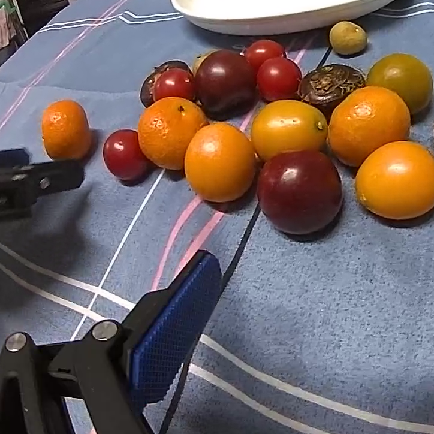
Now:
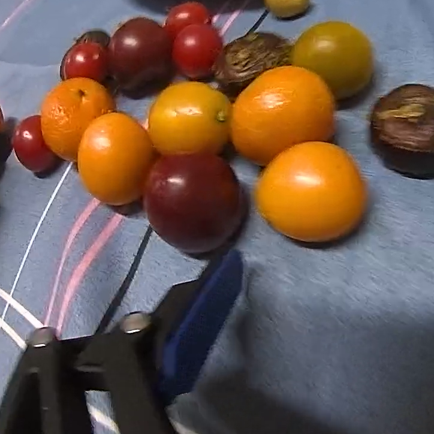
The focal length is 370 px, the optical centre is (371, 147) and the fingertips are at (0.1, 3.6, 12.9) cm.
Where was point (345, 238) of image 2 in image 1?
[426, 218]
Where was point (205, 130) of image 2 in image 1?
[307, 136]
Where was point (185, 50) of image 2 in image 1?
[270, 78]
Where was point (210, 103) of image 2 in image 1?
[309, 115]
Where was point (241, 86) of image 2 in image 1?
[325, 106]
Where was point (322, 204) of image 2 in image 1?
[413, 187]
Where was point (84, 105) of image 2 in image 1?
[184, 119]
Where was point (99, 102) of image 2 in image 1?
[197, 117]
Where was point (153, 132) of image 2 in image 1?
[256, 139]
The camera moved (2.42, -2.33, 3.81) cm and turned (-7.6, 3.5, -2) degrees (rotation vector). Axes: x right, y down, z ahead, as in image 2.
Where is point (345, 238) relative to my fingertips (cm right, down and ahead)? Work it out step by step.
Match in image 1: (426, 218)
Lens distortion: small
Corrected for the turn = (426, 218) rotated by (7.6, -3.5, 2) degrees = (401, 169)
Parallax in y = 169 - 238 = -69 px
Pixels from centre = 169 - 147 = 22 px
Depth = (focal length * move down - pixels from centre * move ahead) / parallax = (370 * (-2.33) - 22 * 3.81) / (-69) = (-862.1 - 83.82) / (-69) = -945.92 / (-69) = 13.7 cm
Right of the camera = (x - centre x) * depth / focal length = (345 - 371) * 13.7 / 370 = -1.0 cm
Down from the camera = (y - centre y) * depth / focal length = (238 - 147) * 13.7 / 370 = 3.4 cm
Offset = (right, down, depth) - fingertips = (-1.0, 3.4, 13.7) - (0.1, 3.6, 12.9) = (-1.1, -0.2, 0.8) cm
Between the fingers? maybe
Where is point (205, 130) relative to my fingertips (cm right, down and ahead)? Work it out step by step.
Match in image 1: (307, 136)
Lens distortion: too large to triangulate
Estimated depth ~ 13.5 cm
Right of the camera ~ -6.5 cm
Down from the camera ~ -0.7 cm
Offset = (right, down, depth) - fingertips = (-6.5, -0.7, 13.5) - (0.1, 3.6, 12.9) = (-6.6, -4.3, 0.6) cm
Between the fingers? no
